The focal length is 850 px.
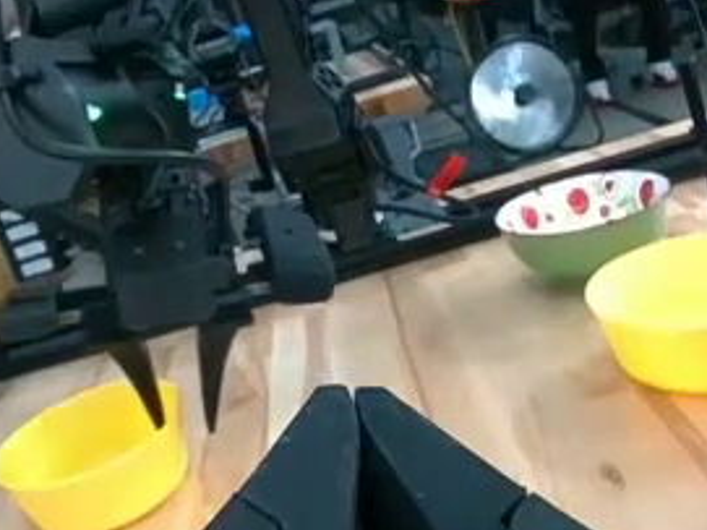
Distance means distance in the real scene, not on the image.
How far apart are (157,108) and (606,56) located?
415.3cm

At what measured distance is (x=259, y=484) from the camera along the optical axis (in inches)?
2.99

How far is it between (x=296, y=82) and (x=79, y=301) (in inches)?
11.64

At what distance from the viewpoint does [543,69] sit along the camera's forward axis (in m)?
3.80

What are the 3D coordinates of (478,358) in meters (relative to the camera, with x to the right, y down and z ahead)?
(0.079, 0.060, 0.552)

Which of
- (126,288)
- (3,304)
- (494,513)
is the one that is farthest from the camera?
(3,304)

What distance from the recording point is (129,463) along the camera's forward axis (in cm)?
46.3

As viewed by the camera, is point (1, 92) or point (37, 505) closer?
point (1, 92)

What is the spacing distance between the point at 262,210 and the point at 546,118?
11.466ft

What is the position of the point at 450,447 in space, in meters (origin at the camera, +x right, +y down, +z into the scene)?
(0.009, 0.018, 0.086)

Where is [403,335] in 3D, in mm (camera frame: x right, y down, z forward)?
(34, 51, 614)

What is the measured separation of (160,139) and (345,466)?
0.38m

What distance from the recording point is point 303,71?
684mm

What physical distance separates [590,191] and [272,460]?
61.3 centimetres

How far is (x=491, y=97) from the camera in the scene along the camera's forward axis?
4.00 metres

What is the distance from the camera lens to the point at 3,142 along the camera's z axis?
0.39 m

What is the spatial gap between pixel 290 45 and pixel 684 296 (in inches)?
13.89

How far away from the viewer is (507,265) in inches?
27.14

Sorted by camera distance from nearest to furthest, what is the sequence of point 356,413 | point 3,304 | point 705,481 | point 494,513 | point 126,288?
point 494,513 → point 356,413 → point 705,481 → point 126,288 → point 3,304

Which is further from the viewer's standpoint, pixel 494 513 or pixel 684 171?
pixel 684 171

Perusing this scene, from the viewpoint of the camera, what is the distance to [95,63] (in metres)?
0.42

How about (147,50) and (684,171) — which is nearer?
(147,50)

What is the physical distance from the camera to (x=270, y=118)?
0.70m
